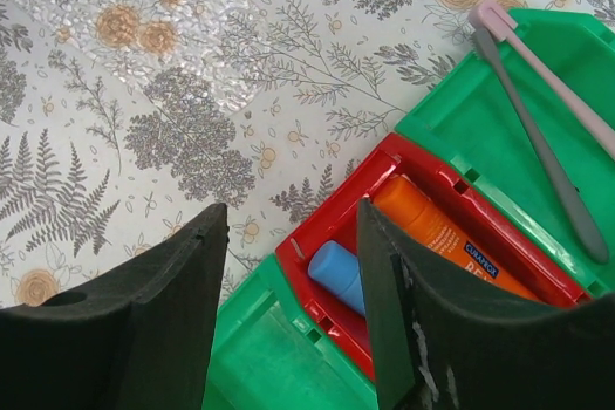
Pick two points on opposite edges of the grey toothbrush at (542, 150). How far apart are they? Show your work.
Real size ~ 18.0 cm
Endpoints: (477, 30), (604, 263)
Size in the image = sqrt((604 - 477)**2 + (263 - 30)**2) = 265 px
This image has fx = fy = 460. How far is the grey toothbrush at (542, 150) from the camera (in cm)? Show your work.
Distance = focal length * real size / size in the image = 460 * 18.0 / 265 = 31.2 cm
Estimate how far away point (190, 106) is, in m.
0.38
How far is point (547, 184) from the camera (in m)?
0.33
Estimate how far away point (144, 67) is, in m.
0.39
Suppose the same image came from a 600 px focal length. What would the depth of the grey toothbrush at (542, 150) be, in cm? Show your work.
Distance = focal length * real size / size in the image = 600 * 18.0 / 265 = 40.8 cm
